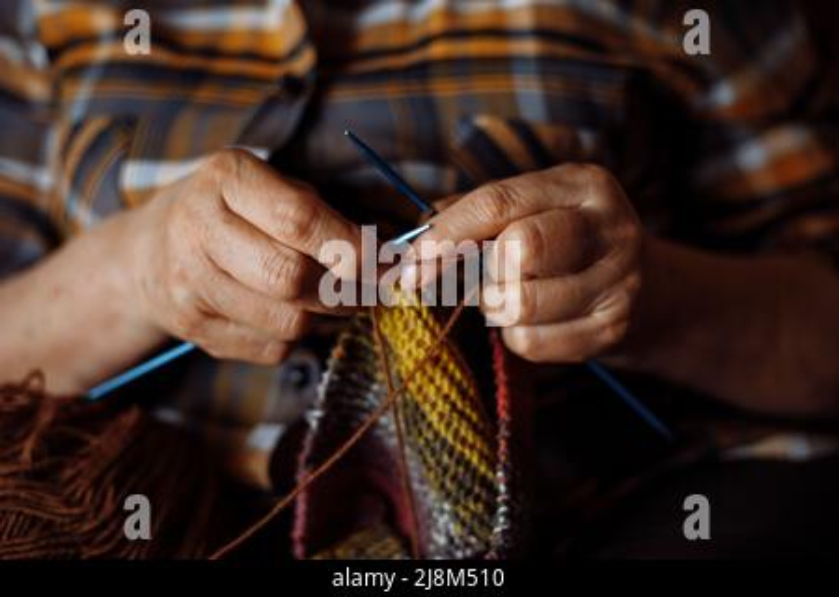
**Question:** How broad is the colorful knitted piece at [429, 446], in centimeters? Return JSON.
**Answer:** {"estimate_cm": 11}

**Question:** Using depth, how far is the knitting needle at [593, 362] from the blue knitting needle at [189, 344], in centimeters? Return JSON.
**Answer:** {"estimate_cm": 23}

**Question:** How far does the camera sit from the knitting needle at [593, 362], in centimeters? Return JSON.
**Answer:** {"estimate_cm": 90}

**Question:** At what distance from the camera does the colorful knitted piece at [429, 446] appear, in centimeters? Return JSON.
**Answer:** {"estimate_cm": 84}

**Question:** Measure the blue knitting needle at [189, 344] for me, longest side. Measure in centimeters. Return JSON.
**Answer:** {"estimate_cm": 21}

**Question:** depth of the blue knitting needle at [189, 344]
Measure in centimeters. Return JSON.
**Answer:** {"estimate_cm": 87}

